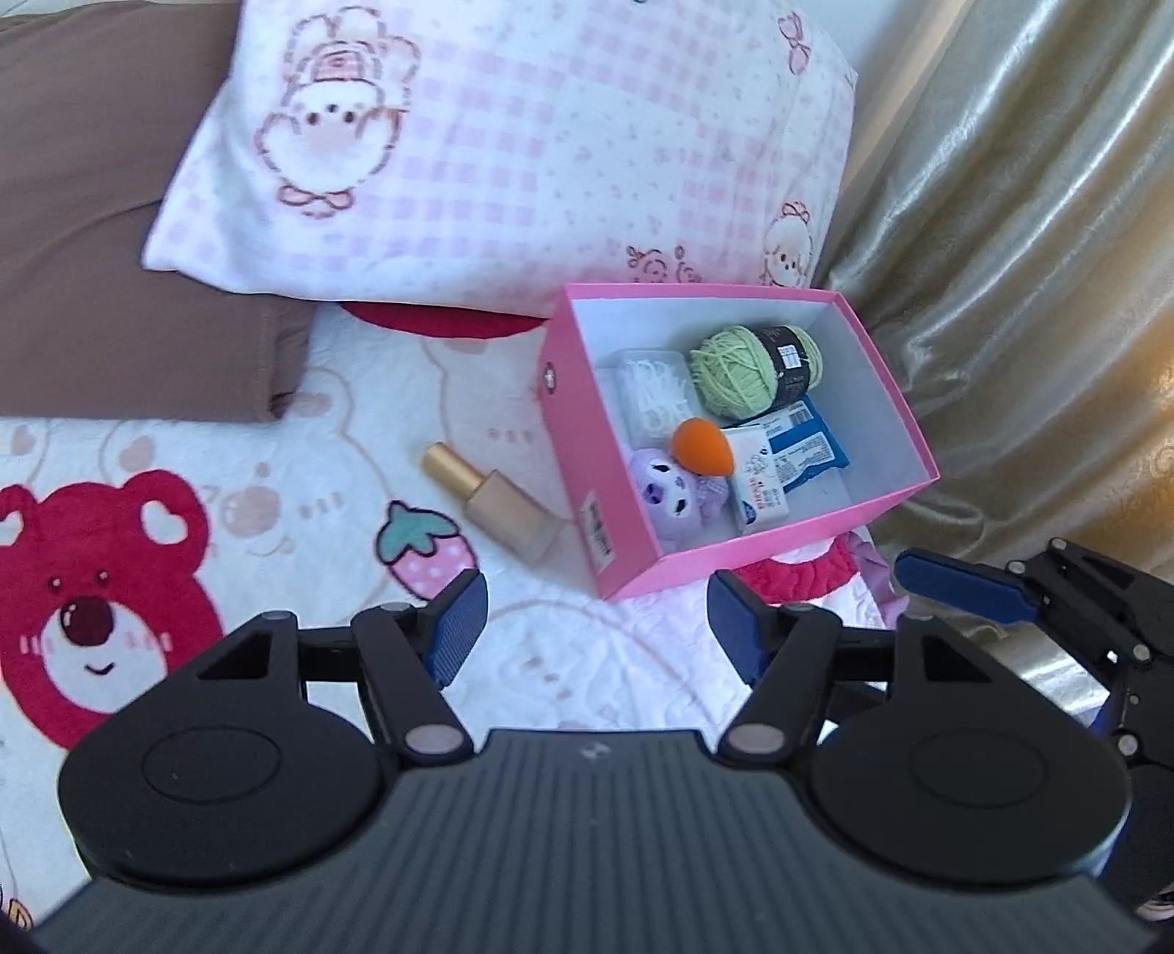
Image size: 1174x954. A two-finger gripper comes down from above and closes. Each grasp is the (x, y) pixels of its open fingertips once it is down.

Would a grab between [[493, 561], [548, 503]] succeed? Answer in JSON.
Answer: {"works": false, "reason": "blocked"}

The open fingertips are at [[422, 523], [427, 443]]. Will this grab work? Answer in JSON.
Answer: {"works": false, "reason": "slips"}

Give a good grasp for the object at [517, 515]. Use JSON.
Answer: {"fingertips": [[472, 550], [496, 465]]}

